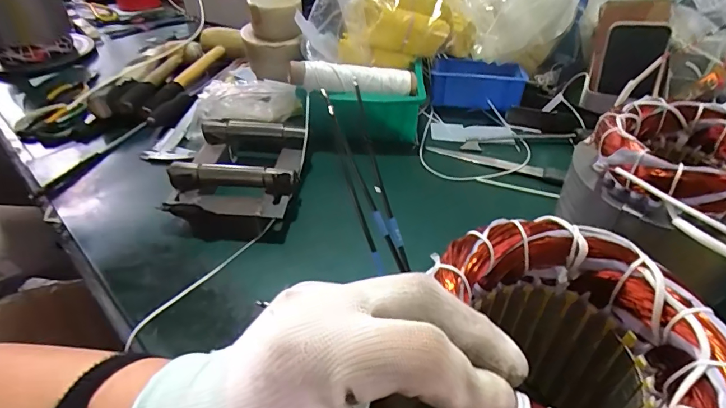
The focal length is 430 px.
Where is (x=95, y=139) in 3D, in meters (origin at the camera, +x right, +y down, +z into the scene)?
(-0.381, -0.092, 0.614)

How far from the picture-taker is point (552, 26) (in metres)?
0.66

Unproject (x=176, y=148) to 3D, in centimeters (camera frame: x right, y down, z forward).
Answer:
(-25.7, -7.7, 59.3)

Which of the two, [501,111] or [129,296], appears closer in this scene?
[129,296]

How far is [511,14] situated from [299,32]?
1.085 ft

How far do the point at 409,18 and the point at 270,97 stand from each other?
23.3cm

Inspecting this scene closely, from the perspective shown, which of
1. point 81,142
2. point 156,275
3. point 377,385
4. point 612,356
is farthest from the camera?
point 81,142

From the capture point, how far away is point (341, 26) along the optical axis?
659 mm

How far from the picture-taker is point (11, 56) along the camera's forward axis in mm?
764

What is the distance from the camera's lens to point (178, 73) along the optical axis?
747 mm

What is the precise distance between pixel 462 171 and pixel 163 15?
836mm

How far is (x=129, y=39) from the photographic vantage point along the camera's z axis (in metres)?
0.94

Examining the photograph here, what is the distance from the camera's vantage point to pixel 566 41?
29.10 inches

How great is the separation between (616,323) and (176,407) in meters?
0.22

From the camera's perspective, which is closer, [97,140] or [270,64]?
[97,140]

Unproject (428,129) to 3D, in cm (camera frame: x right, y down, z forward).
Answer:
(9.8, -11.2, 64.5)

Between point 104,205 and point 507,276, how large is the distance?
1.562 ft

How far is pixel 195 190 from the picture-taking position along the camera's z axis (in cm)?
48.5

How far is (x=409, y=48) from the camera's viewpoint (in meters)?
0.65

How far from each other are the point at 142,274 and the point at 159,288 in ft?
0.10

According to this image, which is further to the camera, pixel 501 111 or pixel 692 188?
pixel 501 111

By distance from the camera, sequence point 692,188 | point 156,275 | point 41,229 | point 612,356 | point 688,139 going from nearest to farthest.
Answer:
point 612,356 < point 692,188 < point 688,139 < point 156,275 < point 41,229

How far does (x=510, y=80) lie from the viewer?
0.63 metres
